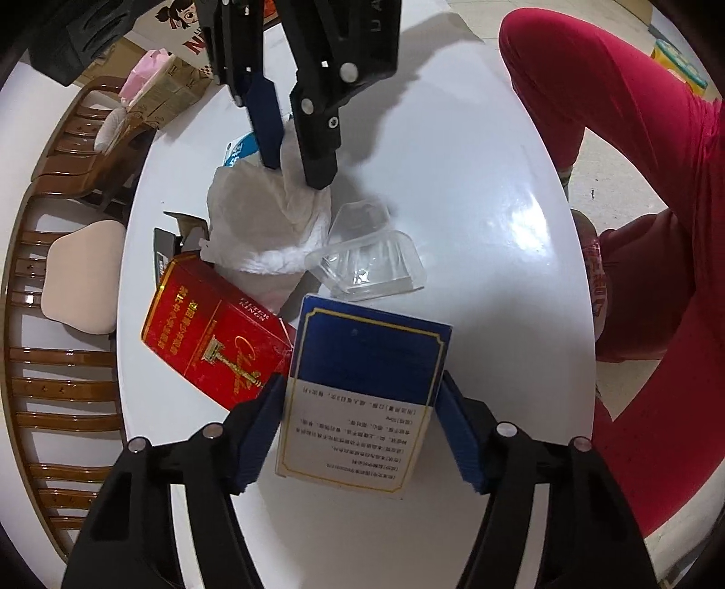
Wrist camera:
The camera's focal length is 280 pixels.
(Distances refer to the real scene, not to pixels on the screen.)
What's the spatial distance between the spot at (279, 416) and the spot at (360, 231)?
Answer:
4.0 in
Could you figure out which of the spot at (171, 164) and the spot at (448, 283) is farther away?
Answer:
the spot at (171, 164)
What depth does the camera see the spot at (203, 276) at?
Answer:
4.7 in
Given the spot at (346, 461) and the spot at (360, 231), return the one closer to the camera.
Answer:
the spot at (346, 461)
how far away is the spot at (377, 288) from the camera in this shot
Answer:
5.5 in
